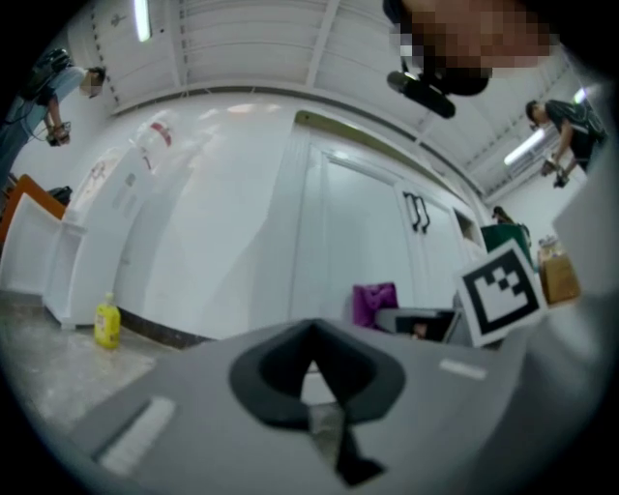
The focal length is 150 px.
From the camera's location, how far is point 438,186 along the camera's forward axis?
0.453 meters

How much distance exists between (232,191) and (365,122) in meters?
2.083

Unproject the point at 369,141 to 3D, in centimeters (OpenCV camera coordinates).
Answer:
(17.6, -32.1, 36.5)

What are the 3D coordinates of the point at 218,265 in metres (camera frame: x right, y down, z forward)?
(-0.430, 0.081, 0.602)

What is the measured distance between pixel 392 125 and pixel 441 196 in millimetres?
2205

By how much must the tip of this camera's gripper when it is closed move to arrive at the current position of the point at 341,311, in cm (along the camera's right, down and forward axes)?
(3.6, 4.0, 8.9)

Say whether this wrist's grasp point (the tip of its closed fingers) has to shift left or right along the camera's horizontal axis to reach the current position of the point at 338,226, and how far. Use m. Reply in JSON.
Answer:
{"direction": "right", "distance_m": 0.038}

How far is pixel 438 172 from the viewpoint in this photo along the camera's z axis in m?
2.070

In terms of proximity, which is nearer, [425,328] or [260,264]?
[425,328]

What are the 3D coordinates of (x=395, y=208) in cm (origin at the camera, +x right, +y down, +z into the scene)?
(19.8, -9.4, 31.2)

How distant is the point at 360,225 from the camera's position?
262 millimetres

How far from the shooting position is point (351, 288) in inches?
8.47

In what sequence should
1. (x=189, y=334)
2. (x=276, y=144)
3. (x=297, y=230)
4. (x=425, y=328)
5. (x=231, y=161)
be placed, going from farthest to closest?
(x=276, y=144) > (x=231, y=161) > (x=189, y=334) > (x=297, y=230) > (x=425, y=328)

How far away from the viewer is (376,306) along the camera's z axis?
176 millimetres

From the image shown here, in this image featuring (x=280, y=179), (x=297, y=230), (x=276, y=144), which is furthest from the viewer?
(x=276, y=144)

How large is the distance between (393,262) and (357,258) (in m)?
0.082

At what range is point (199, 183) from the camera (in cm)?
71.5

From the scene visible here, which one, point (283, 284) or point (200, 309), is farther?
point (200, 309)

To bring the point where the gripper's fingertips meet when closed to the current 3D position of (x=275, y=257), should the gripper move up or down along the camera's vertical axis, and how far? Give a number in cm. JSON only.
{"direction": "up", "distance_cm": 4.0}

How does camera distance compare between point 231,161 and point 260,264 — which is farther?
point 231,161

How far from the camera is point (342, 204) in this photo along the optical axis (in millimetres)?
268

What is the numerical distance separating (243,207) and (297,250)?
671mm

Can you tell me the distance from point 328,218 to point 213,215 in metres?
0.705

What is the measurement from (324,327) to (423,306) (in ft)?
0.876

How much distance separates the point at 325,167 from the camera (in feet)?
0.942

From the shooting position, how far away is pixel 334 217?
251mm

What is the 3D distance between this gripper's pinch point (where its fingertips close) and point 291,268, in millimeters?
96
